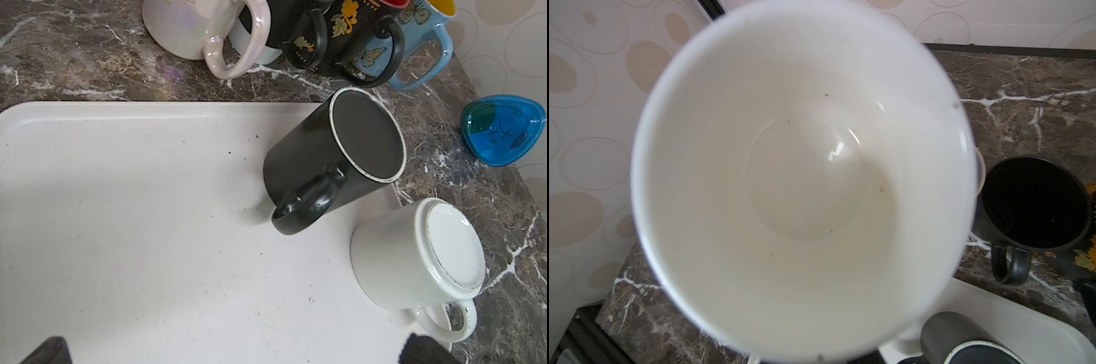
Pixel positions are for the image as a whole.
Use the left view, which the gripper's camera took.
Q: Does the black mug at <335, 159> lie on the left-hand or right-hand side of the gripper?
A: right
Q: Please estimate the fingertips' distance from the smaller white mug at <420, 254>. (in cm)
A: 23.4 cm
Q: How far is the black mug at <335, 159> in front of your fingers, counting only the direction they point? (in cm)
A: 16.8 cm
